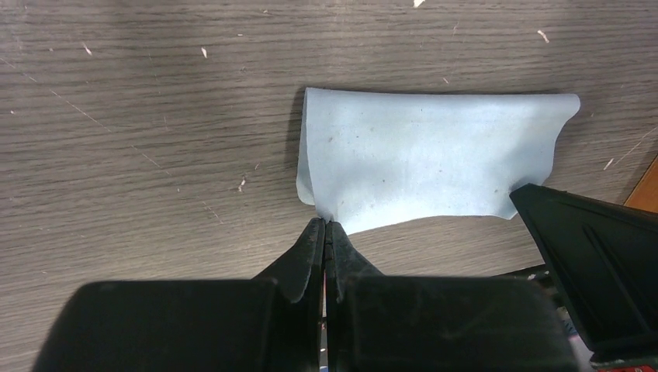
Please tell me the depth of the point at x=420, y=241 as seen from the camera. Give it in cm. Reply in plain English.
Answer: The camera sees the point at x=420, y=241 at a depth of 20.9 centimetres.
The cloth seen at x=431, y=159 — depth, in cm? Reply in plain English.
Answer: Relative to the camera, the cloth seen at x=431, y=159 sits at a depth of 16.4 centimetres.
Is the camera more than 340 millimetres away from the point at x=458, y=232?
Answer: no
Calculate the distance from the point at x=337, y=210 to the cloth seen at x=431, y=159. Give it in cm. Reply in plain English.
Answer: The 3D distance between the point at x=337, y=210 and the cloth seen at x=431, y=159 comes to 5.2 centimetres.
